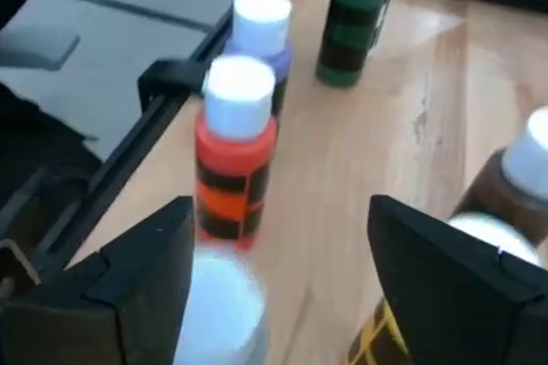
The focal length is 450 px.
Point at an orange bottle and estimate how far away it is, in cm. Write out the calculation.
Pixel: (237, 126)
Edges: (195, 145), (271, 157)
Apparent size = √((271 - 195)² + (157 - 145)²) = 77 px
True size ≈ 3.1 cm
Distance from the camera = focal length · true size / apparent size = 450 · 3.1 / 77 = 18.1 cm
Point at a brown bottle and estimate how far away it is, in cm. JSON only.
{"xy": [533, 177], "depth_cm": 15.5}
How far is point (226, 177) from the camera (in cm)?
18.2
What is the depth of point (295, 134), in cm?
28.4
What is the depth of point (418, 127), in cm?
29.5
